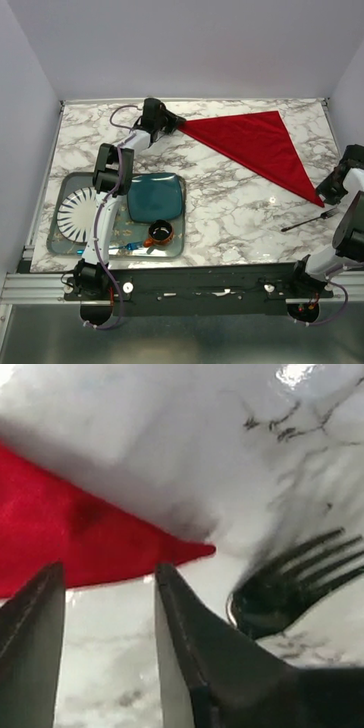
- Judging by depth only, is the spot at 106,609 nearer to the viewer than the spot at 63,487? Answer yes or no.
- no
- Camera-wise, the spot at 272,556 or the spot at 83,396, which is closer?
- the spot at 83,396
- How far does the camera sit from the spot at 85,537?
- 6.4 inches
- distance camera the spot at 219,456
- 6.1 inches
